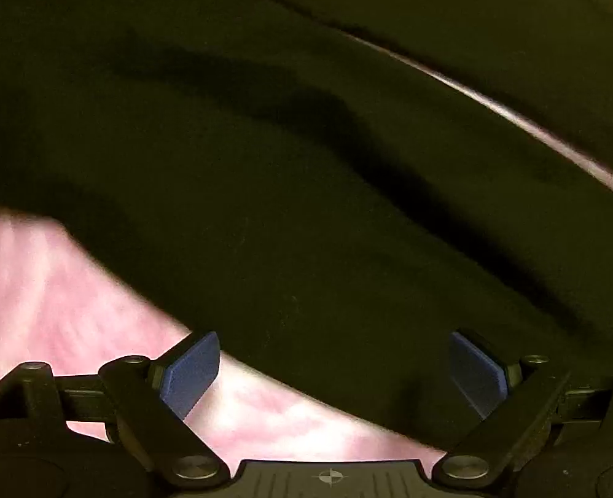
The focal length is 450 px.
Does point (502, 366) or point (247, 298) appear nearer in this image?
point (502, 366)

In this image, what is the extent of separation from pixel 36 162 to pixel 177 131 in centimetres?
8.9

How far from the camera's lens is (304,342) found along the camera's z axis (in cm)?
21.9

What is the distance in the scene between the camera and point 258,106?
245mm

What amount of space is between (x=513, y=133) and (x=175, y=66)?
20.2 cm

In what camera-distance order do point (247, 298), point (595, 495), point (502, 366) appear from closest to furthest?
point (595, 495) < point (502, 366) < point (247, 298)

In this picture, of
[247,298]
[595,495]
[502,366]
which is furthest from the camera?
[247,298]

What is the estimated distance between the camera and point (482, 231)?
0.743ft

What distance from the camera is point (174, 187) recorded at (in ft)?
0.76

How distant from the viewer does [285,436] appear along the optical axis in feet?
0.70

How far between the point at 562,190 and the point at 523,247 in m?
0.05

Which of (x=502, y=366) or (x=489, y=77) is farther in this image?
(x=489, y=77)

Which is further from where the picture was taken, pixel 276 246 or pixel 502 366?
pixel 276 246

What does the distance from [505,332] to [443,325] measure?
3.4 centimetres

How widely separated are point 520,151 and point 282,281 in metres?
0.15

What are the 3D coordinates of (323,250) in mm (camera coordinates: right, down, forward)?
(8, 1, 228)

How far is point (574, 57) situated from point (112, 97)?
0.31m

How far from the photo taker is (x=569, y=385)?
0.274 feet

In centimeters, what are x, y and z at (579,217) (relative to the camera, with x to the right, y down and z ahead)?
(15.5, -1.6, 23.2)

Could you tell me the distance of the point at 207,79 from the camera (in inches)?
9.80

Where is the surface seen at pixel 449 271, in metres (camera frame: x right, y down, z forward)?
(0.072, 0.012, 0.226)

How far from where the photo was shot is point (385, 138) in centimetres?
23.9

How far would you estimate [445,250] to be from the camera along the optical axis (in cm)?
22.8
